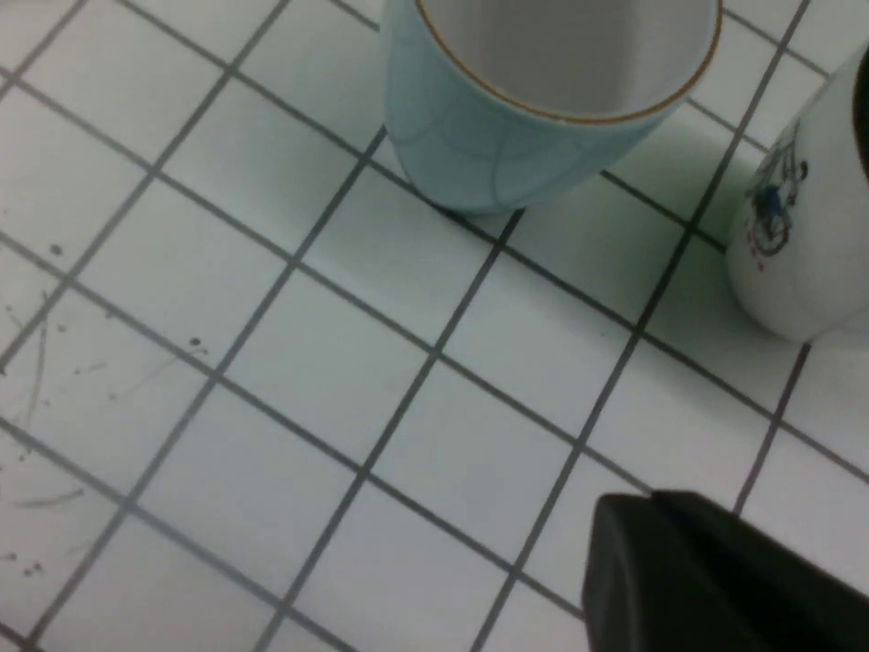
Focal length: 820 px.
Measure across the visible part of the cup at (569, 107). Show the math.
Actual size ≈ 7.2 cm
Edge pixels: (385, 107), (678, 107)
Size in pixels = 678 − 385 = 293 px
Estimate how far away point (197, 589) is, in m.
0.21
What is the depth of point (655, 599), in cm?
8.7
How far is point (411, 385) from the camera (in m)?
0.23
